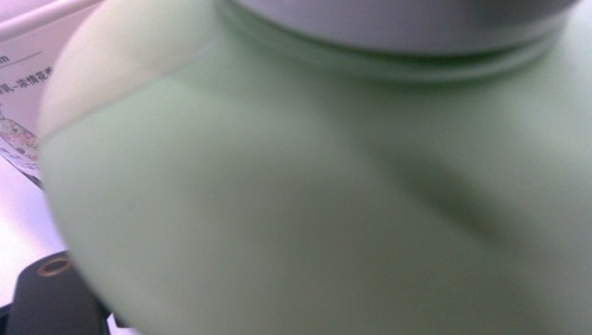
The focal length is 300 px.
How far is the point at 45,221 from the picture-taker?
225 millimetres

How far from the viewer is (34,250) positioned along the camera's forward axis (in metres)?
0.212

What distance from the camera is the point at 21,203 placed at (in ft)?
0.764

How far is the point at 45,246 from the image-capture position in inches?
8.43
